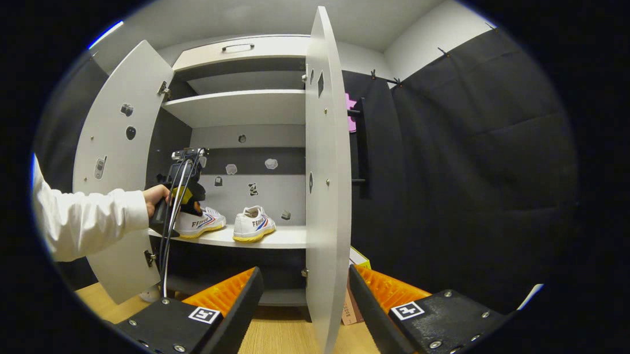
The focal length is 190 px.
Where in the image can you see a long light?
[106,33]

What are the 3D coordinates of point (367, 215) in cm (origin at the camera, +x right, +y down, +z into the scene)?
(27.4, 22.5, 90.3)

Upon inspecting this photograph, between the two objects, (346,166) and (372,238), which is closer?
(346,166)

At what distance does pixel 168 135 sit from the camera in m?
0.483

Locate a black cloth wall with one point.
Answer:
[468, 172]

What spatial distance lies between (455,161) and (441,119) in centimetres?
25.5

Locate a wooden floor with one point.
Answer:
[284, 350]

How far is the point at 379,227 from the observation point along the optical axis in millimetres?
894

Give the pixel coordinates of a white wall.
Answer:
[422,34]

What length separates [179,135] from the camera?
0.557 meters

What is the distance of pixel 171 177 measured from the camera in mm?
344

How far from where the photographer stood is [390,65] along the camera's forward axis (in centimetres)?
169.3

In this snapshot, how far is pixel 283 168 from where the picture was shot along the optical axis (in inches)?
28.04

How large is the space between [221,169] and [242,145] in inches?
5.53

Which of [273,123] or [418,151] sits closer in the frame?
[273,123]

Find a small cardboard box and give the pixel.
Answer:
[350,307]

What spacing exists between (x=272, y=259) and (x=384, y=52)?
2721 millimetres

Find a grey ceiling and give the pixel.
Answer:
[278, 11]

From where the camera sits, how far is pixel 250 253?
633 mm

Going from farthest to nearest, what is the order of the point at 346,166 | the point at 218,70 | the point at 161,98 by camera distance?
the point at 218,70 > the point at 161,98 > the point at 346,166

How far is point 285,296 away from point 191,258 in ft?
1.469

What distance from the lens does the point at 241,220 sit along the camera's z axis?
0.386 m

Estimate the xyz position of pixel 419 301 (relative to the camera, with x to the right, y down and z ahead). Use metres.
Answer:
(0.059, 0.075, 0.065)
